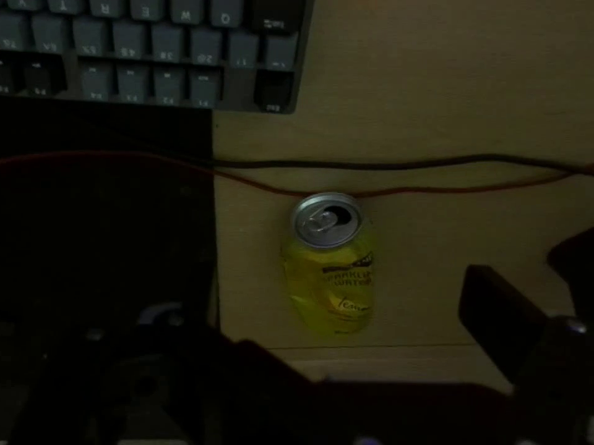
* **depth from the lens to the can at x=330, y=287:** 13.9 inches
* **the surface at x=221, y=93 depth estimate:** 10.5 inches
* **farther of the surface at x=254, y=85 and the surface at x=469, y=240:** the surface at x=469, y=240
